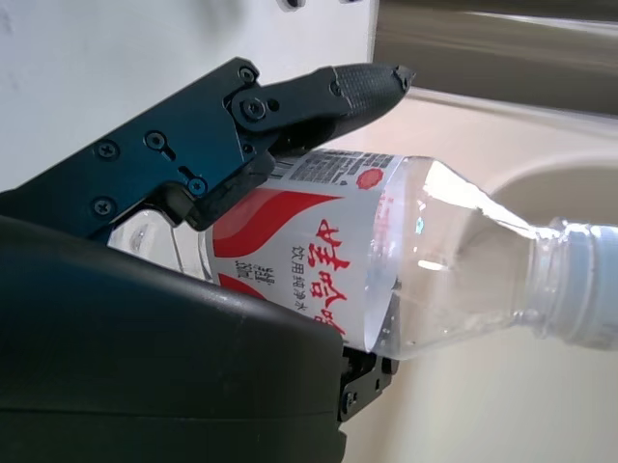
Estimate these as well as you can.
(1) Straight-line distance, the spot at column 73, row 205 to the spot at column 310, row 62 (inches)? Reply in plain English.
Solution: The straight-line distance between the spot at column 73, row 205 and the spot at column 310, row 62 is 20.5 inches.
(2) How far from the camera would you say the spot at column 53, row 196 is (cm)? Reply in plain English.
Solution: The camera sees the spot at column 53, row 196 at a depth of 6.8 centimetres.
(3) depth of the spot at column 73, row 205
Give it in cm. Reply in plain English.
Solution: The spot at column 73, row 205 is at a depth of 6.9 centimetres.
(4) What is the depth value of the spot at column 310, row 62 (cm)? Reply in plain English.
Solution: The camera is separated from the spot at column 310, row 62 by 53.2 centimetres.
